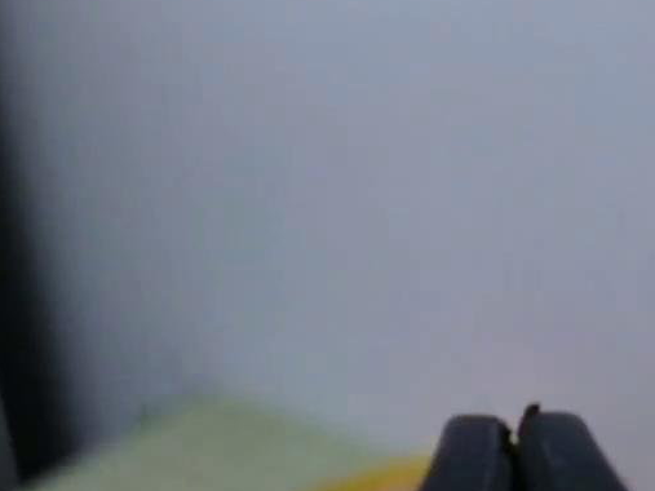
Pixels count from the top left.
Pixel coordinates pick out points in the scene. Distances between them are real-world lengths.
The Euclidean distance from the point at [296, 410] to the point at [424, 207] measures 28.9 centimeters.
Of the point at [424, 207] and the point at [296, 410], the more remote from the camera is the point at [296, 410].
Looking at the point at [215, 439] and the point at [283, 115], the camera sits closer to the point at [283, 115].
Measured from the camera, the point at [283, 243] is 95.0 centimeters away.
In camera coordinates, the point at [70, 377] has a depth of 127.6 centimeters.
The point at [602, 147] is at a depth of 71.3 centimeters.
